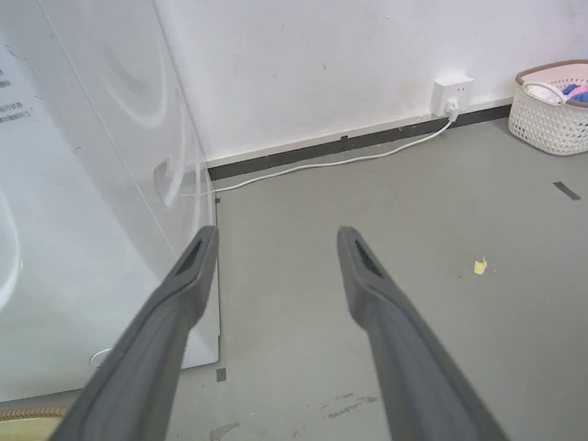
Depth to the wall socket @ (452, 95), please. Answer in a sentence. The wall socket @ (452, 95) appears at a camera distance of 32.3 in.
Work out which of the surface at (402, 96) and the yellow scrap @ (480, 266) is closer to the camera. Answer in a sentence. Of the surface at (402, 96) and the yellow scrap @ (480, 266), the one in front from the camera's view is the yellow scrap @ (480, 266).
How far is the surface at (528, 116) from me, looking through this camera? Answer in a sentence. The camera sees the surface at (528, 116) at a depth of 31.7 in.
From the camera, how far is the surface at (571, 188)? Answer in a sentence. The distance between the lens and the surface at (571, 188) is 28.3 in.
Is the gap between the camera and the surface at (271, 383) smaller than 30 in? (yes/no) Yes.
